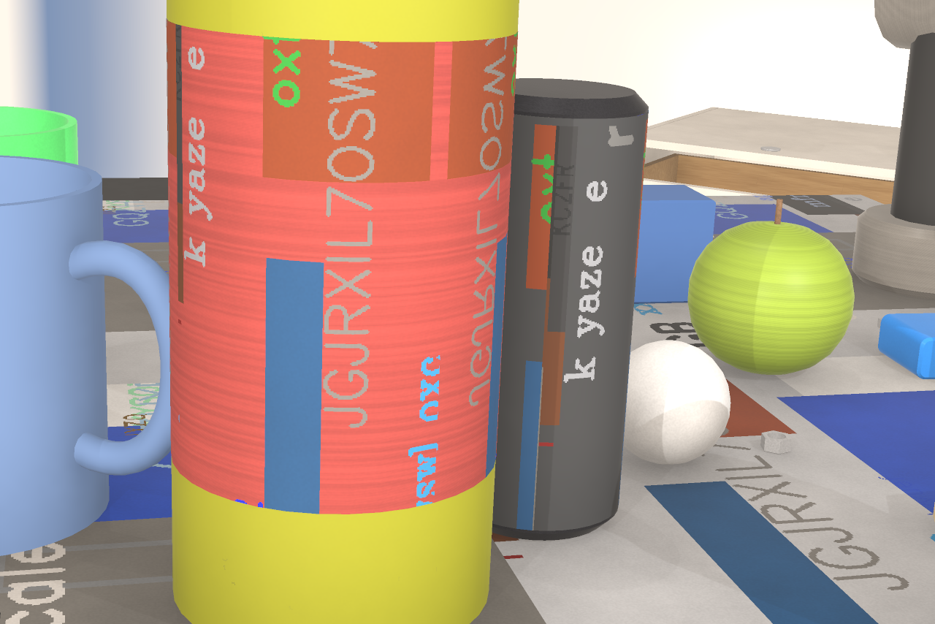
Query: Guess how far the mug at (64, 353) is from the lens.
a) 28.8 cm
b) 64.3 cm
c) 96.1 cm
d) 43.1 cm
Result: d
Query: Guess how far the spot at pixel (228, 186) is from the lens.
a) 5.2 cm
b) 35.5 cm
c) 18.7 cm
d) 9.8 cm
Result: b
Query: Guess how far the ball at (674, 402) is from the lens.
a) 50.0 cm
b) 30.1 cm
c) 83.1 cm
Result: a
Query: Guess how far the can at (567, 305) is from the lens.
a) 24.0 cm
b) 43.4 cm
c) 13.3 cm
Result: b
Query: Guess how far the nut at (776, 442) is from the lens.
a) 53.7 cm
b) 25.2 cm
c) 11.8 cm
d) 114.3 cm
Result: a
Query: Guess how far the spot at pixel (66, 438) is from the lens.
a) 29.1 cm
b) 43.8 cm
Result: b
